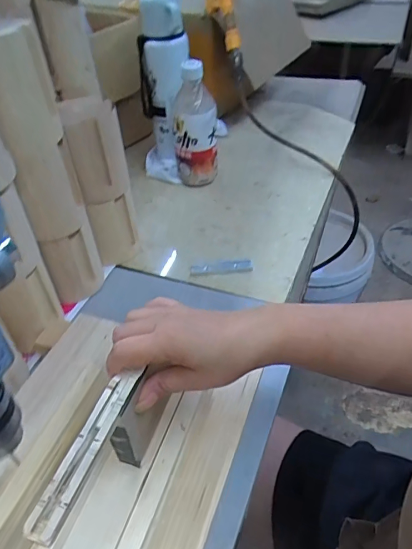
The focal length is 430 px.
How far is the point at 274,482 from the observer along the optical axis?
0.460m

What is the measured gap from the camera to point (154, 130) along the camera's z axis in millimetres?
749

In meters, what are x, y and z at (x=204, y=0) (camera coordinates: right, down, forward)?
(-0.003, -0.462, 0.726)

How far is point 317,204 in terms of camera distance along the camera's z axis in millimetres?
671

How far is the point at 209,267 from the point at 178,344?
26.7 centimetres

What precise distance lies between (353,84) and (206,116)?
0.469 meters

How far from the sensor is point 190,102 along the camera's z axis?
637 millimetres

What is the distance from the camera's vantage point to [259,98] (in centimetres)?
91.9

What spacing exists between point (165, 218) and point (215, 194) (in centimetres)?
9.2

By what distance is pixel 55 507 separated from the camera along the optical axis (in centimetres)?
24.5

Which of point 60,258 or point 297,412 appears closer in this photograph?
point 60,258

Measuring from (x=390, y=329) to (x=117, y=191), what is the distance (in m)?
0.348

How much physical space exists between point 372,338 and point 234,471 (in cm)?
16.3

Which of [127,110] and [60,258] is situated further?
[127,110]

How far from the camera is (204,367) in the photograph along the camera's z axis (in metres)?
0.305

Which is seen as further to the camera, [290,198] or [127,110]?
[127,110]

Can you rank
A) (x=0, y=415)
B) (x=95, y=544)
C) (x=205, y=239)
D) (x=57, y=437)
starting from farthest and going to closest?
(x=205, y=239) > (x=57, y=437) > (x=95, y=544) > (x=0, y=415)

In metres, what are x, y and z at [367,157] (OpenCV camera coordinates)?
(0.719, -0.524, 1.921)

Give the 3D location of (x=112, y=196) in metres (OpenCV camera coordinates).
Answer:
(-0.112, -0.094, 0.518)

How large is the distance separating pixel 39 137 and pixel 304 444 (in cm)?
43.6

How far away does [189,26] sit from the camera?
0.778 m

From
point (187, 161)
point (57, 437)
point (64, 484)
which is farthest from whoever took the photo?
point (187, 161)

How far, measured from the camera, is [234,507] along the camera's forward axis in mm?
349
